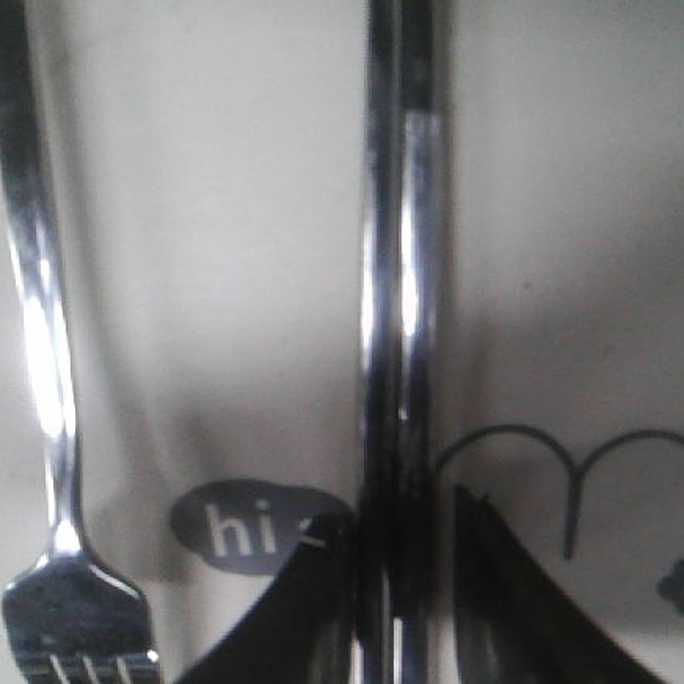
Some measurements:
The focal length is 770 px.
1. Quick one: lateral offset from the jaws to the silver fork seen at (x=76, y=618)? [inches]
left: 2.0
